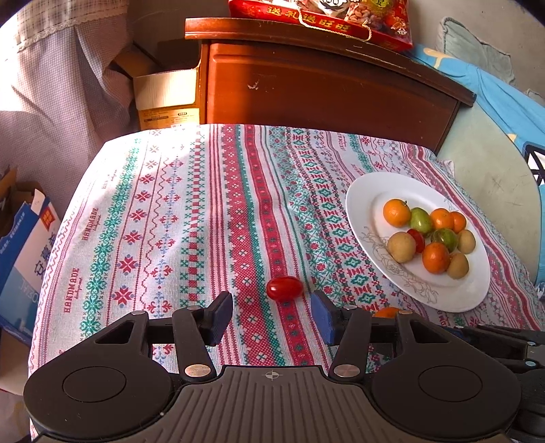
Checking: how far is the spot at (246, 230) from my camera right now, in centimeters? About 22.3cm.
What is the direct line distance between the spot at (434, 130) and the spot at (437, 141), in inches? Around 1.2in, point to point.
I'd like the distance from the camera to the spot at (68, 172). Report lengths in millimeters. Its depth is about 350mm.
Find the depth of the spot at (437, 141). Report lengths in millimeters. About 395mm.
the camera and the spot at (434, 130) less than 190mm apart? no
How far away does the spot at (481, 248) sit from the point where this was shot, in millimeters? Around 241mm.
